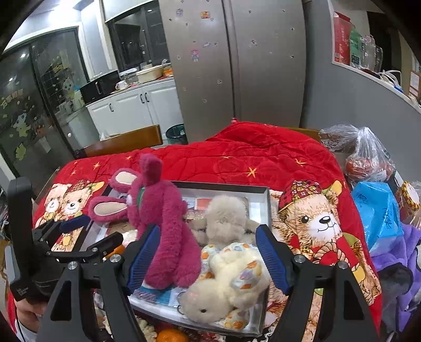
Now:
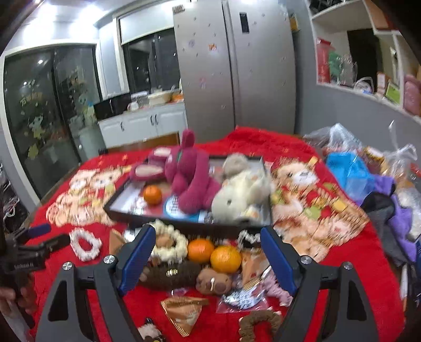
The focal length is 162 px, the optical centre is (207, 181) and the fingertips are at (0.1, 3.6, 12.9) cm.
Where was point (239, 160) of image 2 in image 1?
[230, 214]
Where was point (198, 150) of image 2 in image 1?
[166, 189]
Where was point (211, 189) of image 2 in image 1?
[186, 258]
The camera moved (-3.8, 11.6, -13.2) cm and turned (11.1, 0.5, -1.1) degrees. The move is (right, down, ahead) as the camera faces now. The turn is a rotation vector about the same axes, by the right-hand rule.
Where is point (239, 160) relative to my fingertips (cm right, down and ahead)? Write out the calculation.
Match in image 1: (230, 214)
Lens distortion: small
Corrected for the turn = (230, 214) rotated by (-11.1, -0.5, 1.1) degrees = (229, 249)
Shift in y = 249 - 160 = 89 px
Pixels from centre = 249 - 181 = 68 px
Depth = (focal length * move down - pixels from centre * move ahead) / shift = (162 * 11.6 - 68 * (-13.2)) / 89 = (1879.2 - (-897.6)) / 89 = 2776.8 / 89 = 31.2 cm
Right of the camera ≈ 6.4 cm
Down from the camera ≈ -4.1 cm
Offset = (right, down, depth) - fingertips = (6.4, -4.1, 31.2) - (0.1, 3.6, 12.9) = (6.3, -7.7, 18.3) cm
Is that point where the fingertips would close? no
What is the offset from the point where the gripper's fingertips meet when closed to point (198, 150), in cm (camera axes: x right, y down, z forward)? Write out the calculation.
Match in image 1: (166, 189)
Lens distortion: small
Corrected for the turn = (166, 189) rotated by (-11.1, -0.5, 1.1) degrees = (163, 220)
Shift in y = 220 - 150 = 70 px
Pixels from centre = 220 - 181 = 39 px
Depth = (focal length * move down - pixels from centre * move ahead) / shift = (162 * 11.6 - 39 * (-13.2)) / 70 = (1879.2 - (-514.8)) / 70 = 2394 / 70 = 34.2 cm
Right of the camera = (x - centre x) * depth / focal length = (198 - 207) * 34.2 / 162 = -1.9 cm
Down from the camera = (y - centre y) * depth / focal length = (150 - 181) * 34.2 / 162 = -6.5 cm
Offset = (right, down, depth) - fingertips = (-1.9, -6.5, 34.2) - (0.1, 3.6, 12.9) = (-2.0, -10.1, 21.3) cm
Is that point where the fingertips would close? no
